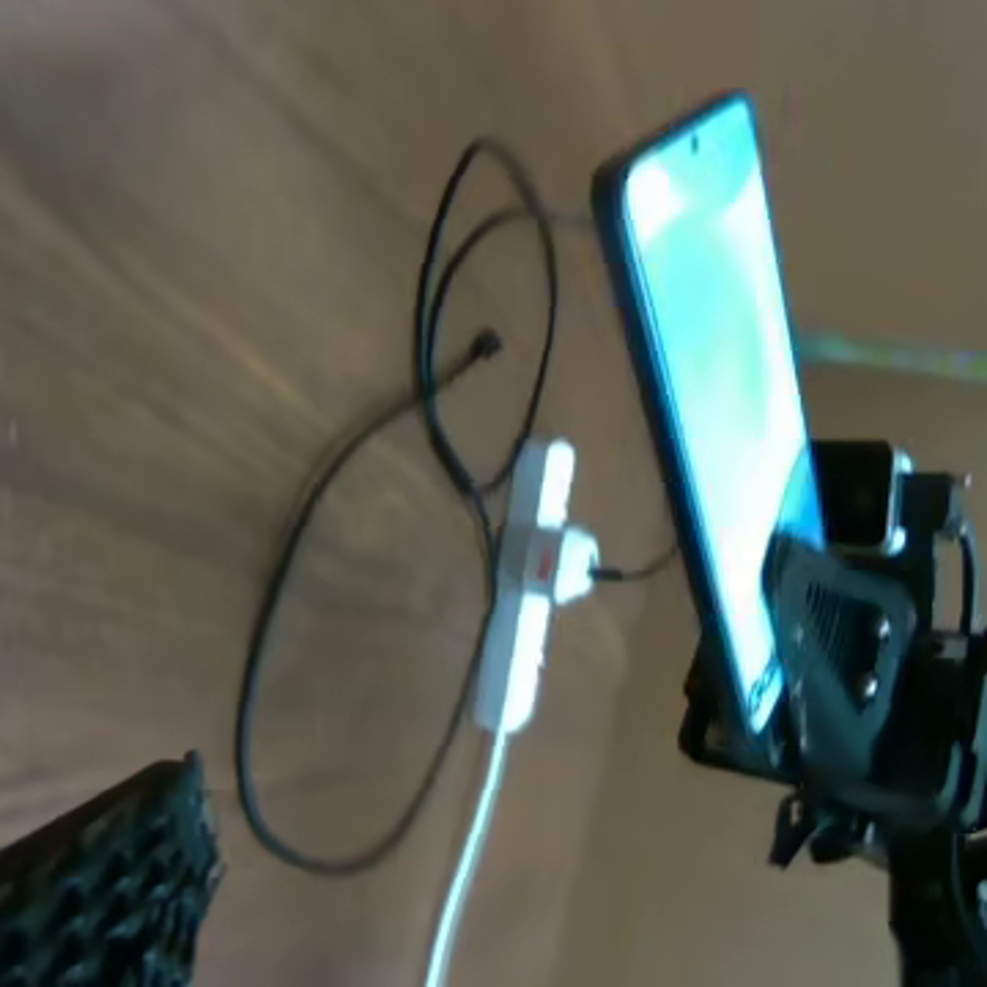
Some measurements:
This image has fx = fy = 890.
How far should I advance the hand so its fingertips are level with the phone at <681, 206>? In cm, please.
approximately 13.0 centimeters

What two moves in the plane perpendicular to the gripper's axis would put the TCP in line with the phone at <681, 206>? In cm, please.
right by 2.2 centimeters, up by 4.3 centimeters

